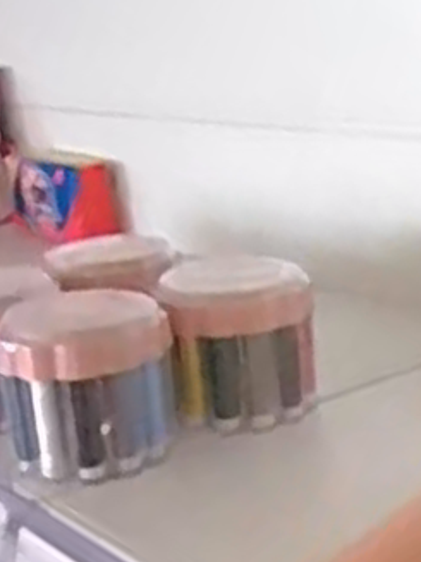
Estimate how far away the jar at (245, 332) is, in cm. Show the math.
Edges: (235, 254), (235, 432)
Actual size ≈ 8.6 cm
Size in the image = 432 - 254 = 178 px
Focal length ≈ 1220 px
Depth = focal length · actual size / size in the image = 1220 · 8.6 / 178 = 58.9 cm
